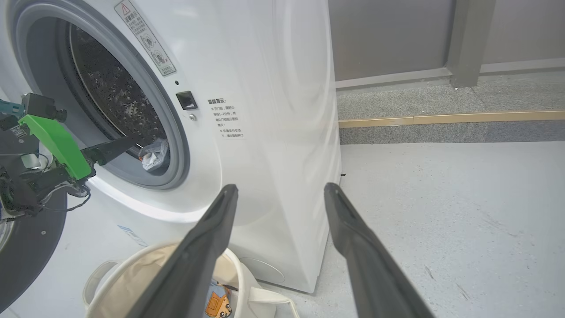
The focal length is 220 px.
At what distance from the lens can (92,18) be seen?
0.24 metres

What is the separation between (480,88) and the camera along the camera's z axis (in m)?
0.82

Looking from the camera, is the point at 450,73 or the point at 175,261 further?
the point at 450,73

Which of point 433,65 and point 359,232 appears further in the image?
point 433,65

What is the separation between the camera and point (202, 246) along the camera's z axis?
0.242 ft

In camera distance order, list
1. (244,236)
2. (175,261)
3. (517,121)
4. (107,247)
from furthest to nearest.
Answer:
1. (107,247)
2. (517,121)
3. (244,236)
4. (175,261)

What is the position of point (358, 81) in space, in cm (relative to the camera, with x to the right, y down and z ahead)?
(37.5, -36.5, 103.3)

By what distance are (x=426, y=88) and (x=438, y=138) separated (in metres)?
0.25

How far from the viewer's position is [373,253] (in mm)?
70

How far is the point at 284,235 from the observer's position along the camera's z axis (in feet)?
1.14

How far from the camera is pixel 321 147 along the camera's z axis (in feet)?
1.59

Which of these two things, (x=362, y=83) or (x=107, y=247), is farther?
(x=362, y=83)

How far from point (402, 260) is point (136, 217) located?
2.158 feet

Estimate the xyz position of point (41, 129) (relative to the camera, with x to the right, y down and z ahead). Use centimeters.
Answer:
(-26.2, -3.2, 22.6)

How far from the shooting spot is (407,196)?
0.66 m

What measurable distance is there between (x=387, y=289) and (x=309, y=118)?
1.156 ft

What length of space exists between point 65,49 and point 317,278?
0.70m

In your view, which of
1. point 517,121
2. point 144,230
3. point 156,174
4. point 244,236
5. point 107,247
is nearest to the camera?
point 244,236

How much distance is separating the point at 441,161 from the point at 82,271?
1.29 m

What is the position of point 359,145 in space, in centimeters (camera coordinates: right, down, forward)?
(32.9, -5.1, 90.5)

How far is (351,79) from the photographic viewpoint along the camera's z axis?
1056 millimetres

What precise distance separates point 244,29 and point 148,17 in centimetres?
9.2

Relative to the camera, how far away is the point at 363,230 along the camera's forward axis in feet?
0.26
